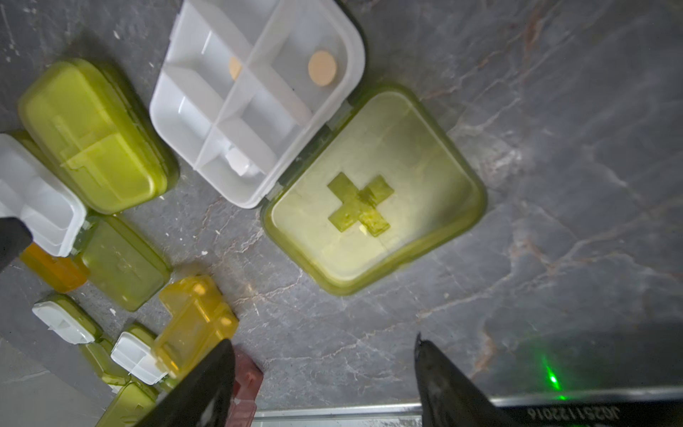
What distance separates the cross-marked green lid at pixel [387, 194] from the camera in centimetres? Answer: 12.0
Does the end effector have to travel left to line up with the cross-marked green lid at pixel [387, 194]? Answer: No.
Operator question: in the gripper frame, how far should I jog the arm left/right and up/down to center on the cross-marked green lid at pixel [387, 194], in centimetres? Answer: right: 2.8 and up: 4.2
